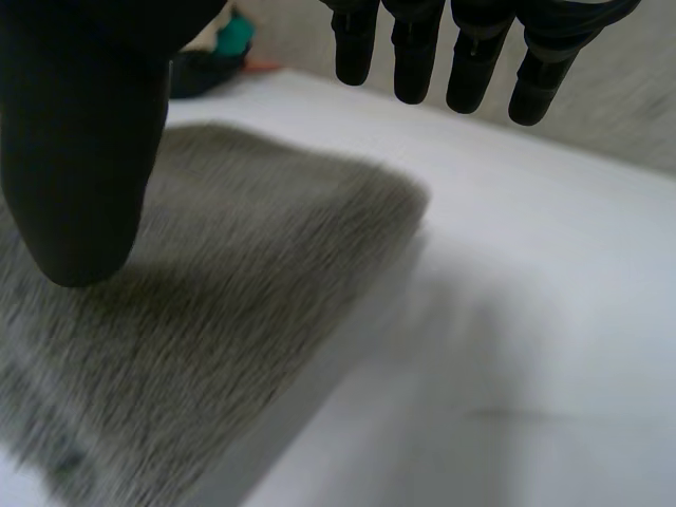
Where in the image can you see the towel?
[212, 318]

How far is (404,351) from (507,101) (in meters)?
0.533

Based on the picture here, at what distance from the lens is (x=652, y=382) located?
7.55 inches

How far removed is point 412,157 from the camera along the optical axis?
426mm

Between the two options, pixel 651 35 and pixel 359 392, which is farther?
pixel 651 35

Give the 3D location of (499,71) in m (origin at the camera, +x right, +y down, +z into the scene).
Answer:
(0.236, -0.257, 0.593)

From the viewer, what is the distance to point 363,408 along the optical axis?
0.163 meters

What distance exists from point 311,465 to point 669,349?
196mm

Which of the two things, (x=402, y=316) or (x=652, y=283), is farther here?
(x=652, y=283)

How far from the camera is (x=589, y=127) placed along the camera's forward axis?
0.547 m

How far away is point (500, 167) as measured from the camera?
44.0 cm

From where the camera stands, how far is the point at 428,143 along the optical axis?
0.482 meters

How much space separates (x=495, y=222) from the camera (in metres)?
0.318

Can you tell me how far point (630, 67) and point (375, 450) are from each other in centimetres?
57.3

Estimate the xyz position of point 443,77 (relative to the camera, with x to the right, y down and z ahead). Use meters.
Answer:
(0.170, -0.270, 0.647)

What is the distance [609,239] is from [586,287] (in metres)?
0.090

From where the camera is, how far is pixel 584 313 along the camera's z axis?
0.232 metres

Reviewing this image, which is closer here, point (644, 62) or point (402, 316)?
point (402, 316)
